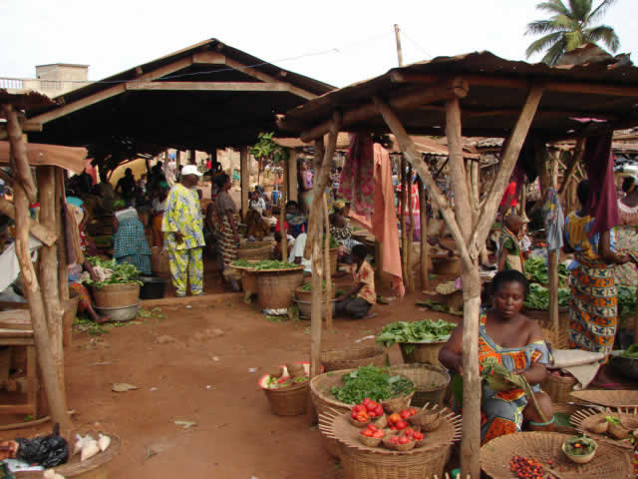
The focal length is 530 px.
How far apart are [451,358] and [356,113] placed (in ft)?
6.37

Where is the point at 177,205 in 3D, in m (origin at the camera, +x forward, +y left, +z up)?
(8.19, 2.18, 0.53)

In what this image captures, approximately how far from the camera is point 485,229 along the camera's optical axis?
307 cm

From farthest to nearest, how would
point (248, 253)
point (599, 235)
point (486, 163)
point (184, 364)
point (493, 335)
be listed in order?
point (486, 163) → point (248, 253) → point (184, 364) → point (599, 235) → point (493, 335)

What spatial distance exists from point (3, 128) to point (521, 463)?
4.32 metres

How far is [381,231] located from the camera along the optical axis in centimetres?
488

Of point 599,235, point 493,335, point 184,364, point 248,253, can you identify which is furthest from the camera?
point 248,253

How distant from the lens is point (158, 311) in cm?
839

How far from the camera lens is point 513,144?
122 inches

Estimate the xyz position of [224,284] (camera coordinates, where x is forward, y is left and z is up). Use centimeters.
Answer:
(1016, 181, -87)

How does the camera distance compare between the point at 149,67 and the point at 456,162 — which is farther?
the point at 149,67

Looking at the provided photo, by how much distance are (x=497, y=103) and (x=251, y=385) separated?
3.67 m

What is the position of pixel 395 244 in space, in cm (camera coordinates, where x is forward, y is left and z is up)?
(463, -67, -5)

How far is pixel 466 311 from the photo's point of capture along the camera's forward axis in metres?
3.08

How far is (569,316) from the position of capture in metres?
5.71

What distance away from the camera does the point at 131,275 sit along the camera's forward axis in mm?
8164

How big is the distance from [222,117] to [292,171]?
6.12 ft

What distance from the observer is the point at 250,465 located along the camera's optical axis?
3861mm

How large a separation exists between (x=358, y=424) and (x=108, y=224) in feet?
32.7

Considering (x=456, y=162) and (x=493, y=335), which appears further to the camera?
(x=493, y=335)

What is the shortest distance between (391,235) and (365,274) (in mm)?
3067

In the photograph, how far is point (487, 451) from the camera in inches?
126

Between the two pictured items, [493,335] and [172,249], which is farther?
[172,249]
